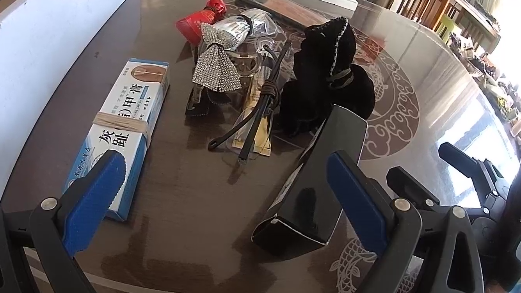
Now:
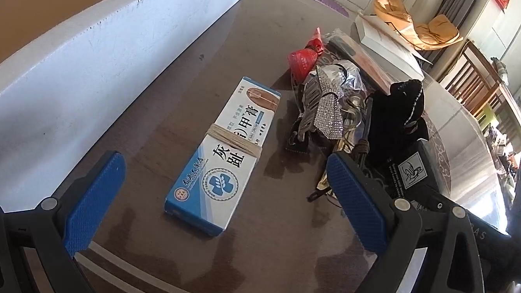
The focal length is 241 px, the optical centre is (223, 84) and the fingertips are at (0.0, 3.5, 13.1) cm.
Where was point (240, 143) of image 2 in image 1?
[124, 123]
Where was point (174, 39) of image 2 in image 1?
[59, 48]
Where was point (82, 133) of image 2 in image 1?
out of view
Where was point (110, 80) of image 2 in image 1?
[3, 103]
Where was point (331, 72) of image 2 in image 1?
[226, 25]
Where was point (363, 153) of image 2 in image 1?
[269, 94]
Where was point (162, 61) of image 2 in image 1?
[55, 71]
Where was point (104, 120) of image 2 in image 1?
[15, 139]
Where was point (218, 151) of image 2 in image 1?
[104, 136]
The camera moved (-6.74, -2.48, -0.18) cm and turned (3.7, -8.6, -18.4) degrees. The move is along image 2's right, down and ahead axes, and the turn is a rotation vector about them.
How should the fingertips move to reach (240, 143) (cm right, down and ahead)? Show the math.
Same point in image 1: (124, 123)
Lens distortion: too large to triangulate
Estimated depth ≈ 17.3 cm
Right of the camera ≈ 1.2 cm
Down from the camera ≈ 4.4 cm
From the fingertips = (right, down, depth) - fingertips = (1.2, 4.4, 17.3) - (0.0, 3.5, 13.1) = (1.2, 0.9, 4.2) cm
Would the fingertips close on that exact spot? no
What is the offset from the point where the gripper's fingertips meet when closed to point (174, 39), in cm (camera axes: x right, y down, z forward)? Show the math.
Same point in image 1: (59, 48)
Lens distortion: too large to triangulate
Estimated depth ≈ 22.1 cm
Right of the camera ≈ -4.7 cm
Down from the camera ≈ -4.2 cm
From the fingertips = (right, down, depth) - fingertips = (-4.7, -4.2, 22.1) - (0.0, 3.5, 13.1) = (-4.7, -7.7, 9.0) cm
Would the fingertips close on that exact spot? no
